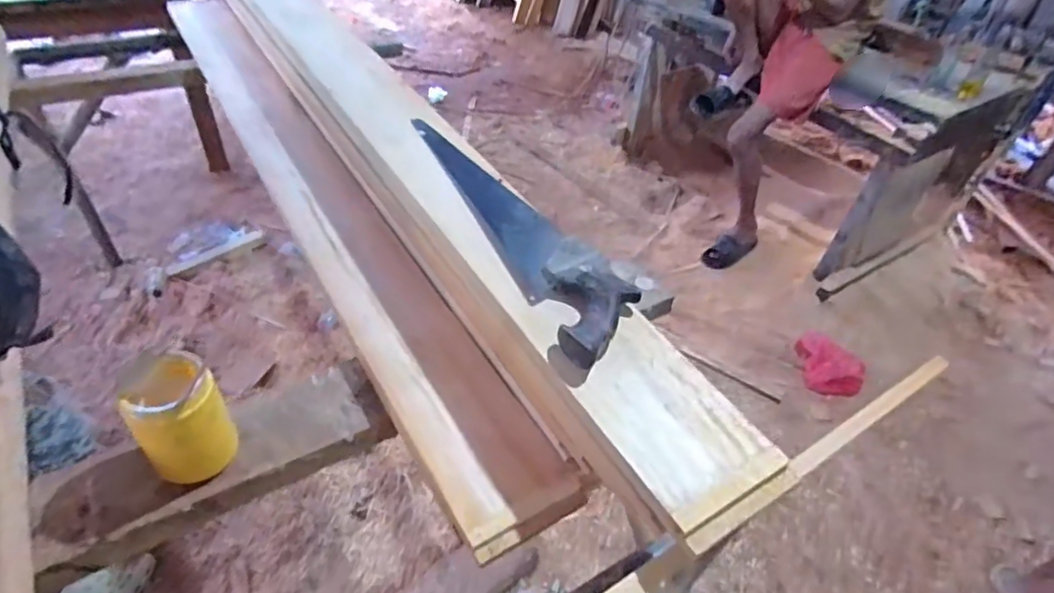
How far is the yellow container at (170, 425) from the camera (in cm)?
66.7
